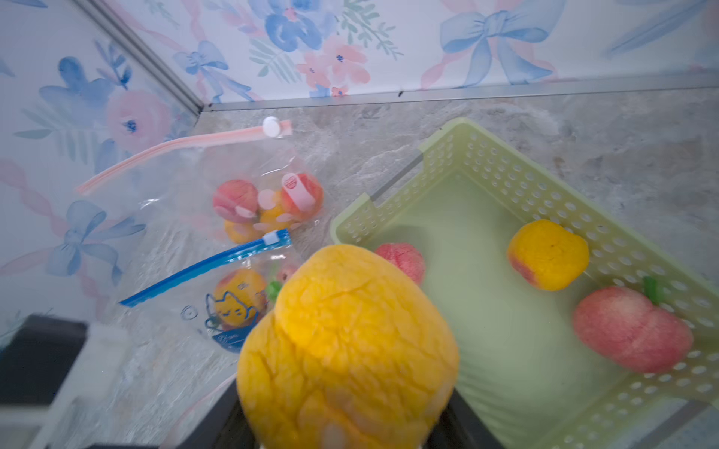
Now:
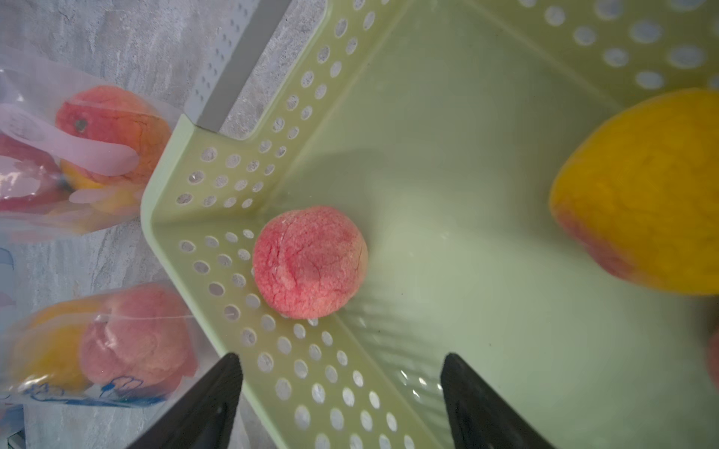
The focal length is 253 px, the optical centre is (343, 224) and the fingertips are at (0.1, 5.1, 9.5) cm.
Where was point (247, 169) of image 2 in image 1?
[370, 221]
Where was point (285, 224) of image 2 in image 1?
[392, 244]
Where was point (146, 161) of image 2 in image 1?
[314, 208]
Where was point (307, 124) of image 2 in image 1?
[397, 209]
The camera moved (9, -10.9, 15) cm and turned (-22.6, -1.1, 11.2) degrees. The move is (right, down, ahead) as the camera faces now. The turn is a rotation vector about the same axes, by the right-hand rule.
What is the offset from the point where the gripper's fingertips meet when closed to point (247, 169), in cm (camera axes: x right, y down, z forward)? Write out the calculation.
Match in image 1: (370, 221)
Lens distortion: small
Corrected for the turn = (370, 221) rotated by (22.6, 1.1, -11.2) degrees = (366, 109)
Shift in x = 366 - 247 = 119 px
Pixels from centre = 366 - 343 = 23 px
Depth = (focal length * move right - pixels from centre * move ahead) / shift = (253 * 9 - 23 * 15) / 119 = (2277 - 345) / 119 = 1932 / 119 = 16.2 cm
Right of the camera ≈ -6.2 cm
Down from the camera ≈ -3.3 cm
Offset = (right, down, depth) - fingertips = (-6.2, -3.3, 16.2) - (0.1, 5.1, 9.5) = (-6.3, -8.4, 6.7) cm
Between the fingers? no
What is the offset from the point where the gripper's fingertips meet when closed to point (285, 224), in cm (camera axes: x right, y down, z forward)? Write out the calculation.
Match in image 1: (392, 244)
Lens distortion: small
Corrected for the turn = (392, 244) rotated by (22.6, 1.1, -11.2) degrees = (393, 131)
Shift in x = 393 - 285 = 108 px
Pixels from centre = 393 - 343 = 50 px
Depth = (focal length * move right - pixels from centre * move ahead) / shift = (253 * 9 - 50 * 15) / 108 = (2277 - 750) / 108 = 1527 / 108 = 14.1 cm
Right of the camera = (x - centre x) * depth / focal length = (285 - 343) * 14.1 / 253 = -3.2 cm
Down from the camera = (y - centre y) * depth / focal length = (224 - 224) * 14.1 / 253 = 0.0 cm
Offset = (right, down, depth) - fingertips = (-3.2, 0.0, 14.1) - (0.1, 5.1, 9.5) = (-3.3, -5.1, 4.6) cm
Between the fingers? no
